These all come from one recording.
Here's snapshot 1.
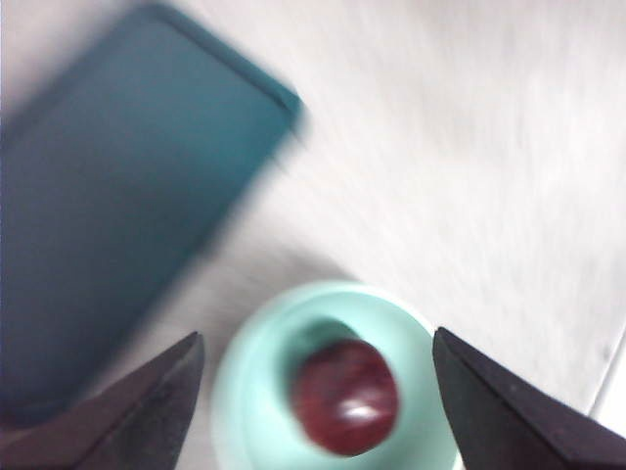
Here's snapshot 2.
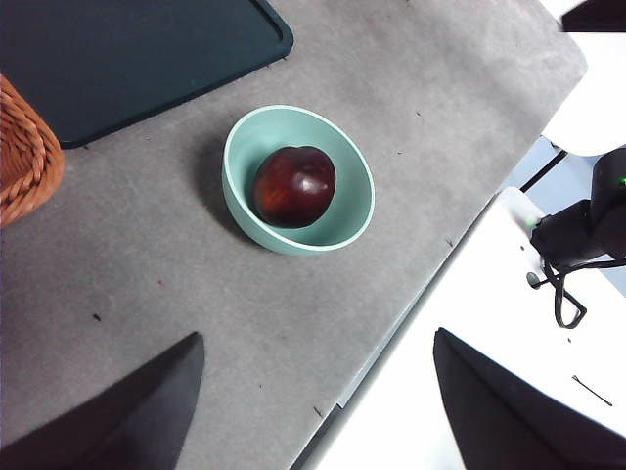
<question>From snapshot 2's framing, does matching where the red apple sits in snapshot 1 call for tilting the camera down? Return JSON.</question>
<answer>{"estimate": "no"}</answer>
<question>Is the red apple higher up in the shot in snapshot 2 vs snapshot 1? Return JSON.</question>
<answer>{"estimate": "yes"}</answer>
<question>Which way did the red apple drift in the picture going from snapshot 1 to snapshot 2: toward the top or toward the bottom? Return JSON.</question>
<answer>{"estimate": "toward the top"}</answer>
